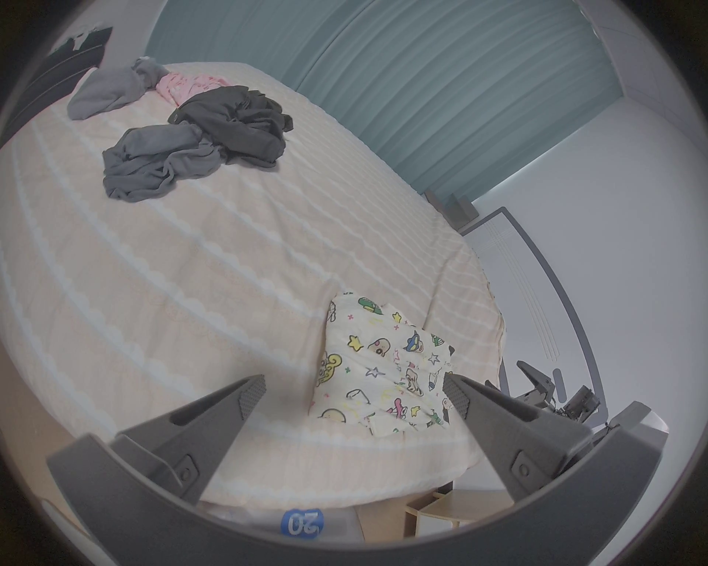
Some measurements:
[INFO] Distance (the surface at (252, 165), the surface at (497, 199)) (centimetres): 173.9
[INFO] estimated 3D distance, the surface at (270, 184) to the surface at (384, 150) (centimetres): 133.8
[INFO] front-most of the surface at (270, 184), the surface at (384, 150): surface at (270, 184)
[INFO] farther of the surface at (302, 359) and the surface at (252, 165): surface at (252, 165)
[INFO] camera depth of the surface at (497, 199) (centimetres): 126.7
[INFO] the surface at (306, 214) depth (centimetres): 36.5
